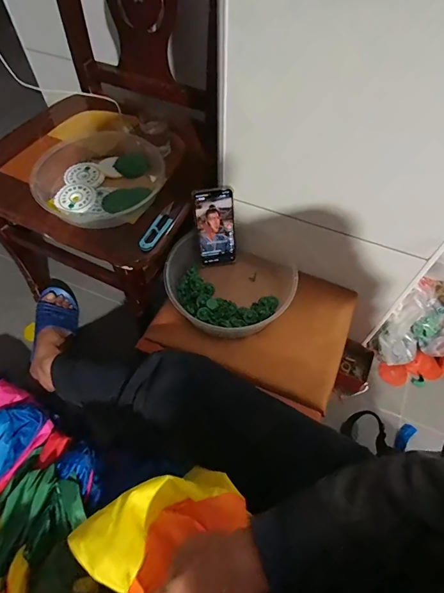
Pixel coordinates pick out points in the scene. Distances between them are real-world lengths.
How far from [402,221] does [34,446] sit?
79.2cm

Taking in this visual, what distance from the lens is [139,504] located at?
42.5 centimetres

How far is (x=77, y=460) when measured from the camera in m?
0.671

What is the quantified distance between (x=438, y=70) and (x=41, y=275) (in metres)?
0.991

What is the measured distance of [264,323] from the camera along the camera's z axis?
61.8cm

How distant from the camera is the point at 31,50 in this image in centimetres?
94.7

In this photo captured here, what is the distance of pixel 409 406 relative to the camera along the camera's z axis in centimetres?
88.4

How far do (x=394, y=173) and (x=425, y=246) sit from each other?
13.4 cm

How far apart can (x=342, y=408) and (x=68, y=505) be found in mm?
620

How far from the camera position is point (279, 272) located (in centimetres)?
74.2

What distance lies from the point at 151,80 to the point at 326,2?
15.79 inches

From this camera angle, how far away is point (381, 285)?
2.338ft

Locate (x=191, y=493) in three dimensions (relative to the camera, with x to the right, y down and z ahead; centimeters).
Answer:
(-3.6, 23.5, 43.6)

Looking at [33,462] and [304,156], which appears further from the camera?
[33,462]

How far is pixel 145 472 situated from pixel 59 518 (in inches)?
6.65

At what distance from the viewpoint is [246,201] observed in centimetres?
67.6

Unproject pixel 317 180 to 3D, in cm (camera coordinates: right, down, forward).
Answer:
(16.7, -20.3, 63.6)

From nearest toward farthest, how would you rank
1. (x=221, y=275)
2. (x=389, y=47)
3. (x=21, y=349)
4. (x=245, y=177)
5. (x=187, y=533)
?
(x=187, y=533), (x=389, y=47), (x=245, y=177), (x=221, y=275), (x=21, y=349)

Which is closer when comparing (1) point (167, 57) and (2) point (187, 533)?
(2) point (187, 533)

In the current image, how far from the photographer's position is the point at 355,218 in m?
0.640

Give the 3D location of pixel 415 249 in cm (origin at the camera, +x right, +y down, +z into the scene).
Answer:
(32.8, -8.0, 61.6)

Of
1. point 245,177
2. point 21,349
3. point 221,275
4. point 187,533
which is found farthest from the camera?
point 21,349

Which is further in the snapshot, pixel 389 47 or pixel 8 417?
pixel 8 417
